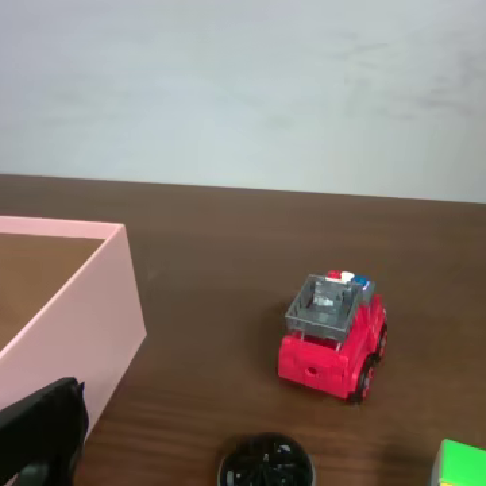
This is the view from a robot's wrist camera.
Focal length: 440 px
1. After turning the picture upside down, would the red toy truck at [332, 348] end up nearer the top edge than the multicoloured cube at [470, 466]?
No
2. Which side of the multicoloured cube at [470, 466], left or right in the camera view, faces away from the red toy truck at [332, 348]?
Right
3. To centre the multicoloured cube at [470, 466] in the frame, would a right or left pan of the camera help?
Right
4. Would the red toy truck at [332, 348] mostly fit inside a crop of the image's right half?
Yes
